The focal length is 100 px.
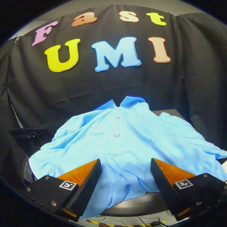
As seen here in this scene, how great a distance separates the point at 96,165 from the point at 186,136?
6.95 inches

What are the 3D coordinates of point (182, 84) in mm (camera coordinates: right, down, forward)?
(608, -315, 746)

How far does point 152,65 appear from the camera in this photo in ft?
2.30

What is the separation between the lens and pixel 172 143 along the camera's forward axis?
0.485ft

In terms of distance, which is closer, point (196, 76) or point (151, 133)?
point (151, 133)

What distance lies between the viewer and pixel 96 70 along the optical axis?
72.2 cm

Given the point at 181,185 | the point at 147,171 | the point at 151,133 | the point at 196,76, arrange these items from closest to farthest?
the point at 181,185 < the point at 147,171 < the point at 151,133 < the point at 196,76

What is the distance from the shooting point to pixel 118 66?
0.71 m

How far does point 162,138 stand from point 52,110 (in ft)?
2.97

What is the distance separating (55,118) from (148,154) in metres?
0.91

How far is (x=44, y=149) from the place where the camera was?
0.614 feet

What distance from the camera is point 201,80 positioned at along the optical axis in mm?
545

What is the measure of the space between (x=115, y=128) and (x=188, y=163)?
0.539 feet

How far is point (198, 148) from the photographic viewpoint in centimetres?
11.4

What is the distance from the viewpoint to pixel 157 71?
2.365 feet

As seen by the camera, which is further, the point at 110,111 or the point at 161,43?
the point at 161,43

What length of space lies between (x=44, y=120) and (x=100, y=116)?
2.767ft

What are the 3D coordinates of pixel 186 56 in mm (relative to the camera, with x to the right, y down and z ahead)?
(613, -598, 608)

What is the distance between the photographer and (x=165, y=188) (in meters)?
0.07

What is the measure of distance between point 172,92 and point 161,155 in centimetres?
86.3

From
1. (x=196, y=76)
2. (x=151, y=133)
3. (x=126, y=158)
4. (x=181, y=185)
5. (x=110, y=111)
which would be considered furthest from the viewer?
(x=196, y=76)

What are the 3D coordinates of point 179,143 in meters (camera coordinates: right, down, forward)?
(0.109, 0.058, 0.139)

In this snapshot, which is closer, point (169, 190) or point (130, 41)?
point (169, 190)
